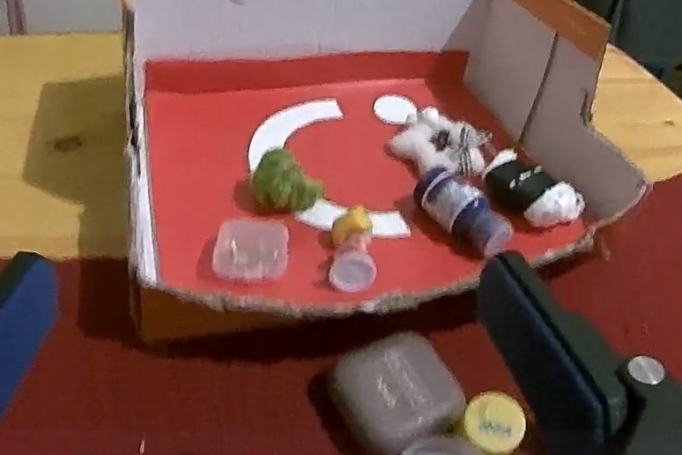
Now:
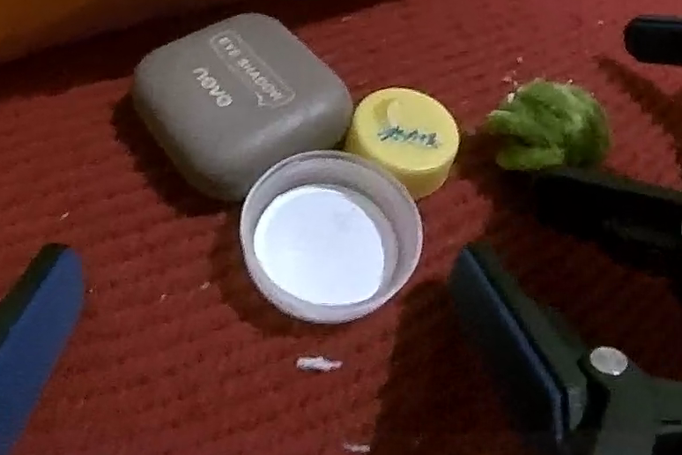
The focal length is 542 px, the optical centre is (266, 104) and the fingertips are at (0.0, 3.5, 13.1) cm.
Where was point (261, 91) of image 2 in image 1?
[413, 398]
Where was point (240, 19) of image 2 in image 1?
[404, 338]
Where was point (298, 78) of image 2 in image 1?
[435, 389]
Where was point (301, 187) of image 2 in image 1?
[426, 452]
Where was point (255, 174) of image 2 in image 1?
[403, 447]
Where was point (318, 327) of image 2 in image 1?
out of view
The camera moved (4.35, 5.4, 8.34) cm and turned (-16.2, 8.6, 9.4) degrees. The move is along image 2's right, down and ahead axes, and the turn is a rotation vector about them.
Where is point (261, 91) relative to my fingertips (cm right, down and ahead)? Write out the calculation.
Match in image 1: (413, 398)
Lens distortion: too large to triangulate
Estimated depth ≈ 13.7 cm
Right of the camera = (x - centre x) × depth / focal length = (261 - 266) × 13.7 / 542 = -0.1 cm
Down from the camera = (y - centre y) × depth / focal length = (91 - 104) × 13.7 / 542 = -0.3 cm
From the fingertips = (right, down, depth) - fingertips = (-0.1, -0.3, 13.7) - (0.0, 3.5, 13.1) = (-0.1, -3.8, 0.6) cm
Would the fingertips close on that exact spot? no
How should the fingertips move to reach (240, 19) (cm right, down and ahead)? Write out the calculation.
Match in image 1: (404, 338)
Lens distortion: too large to triangulate
Estimated depth ≈ 15.6 cm
Right of the camera = (x - centre x) × depth / focal length = (240 - 266) × 15.6 / 542 = -0.7 cm
Down from the camera = (y - centre y) × depth / focal length = (19 - 104) × 15.6 / 542 = -2.4 cm
From the fingertips = (right, down, depth) - fingertips = (-0.7, -2.4, 15.6) - (0.0, 3.5, 13.1) = (-0.7, -5.9, 2.5) cm
Would the fingertips close on that exact spot? no
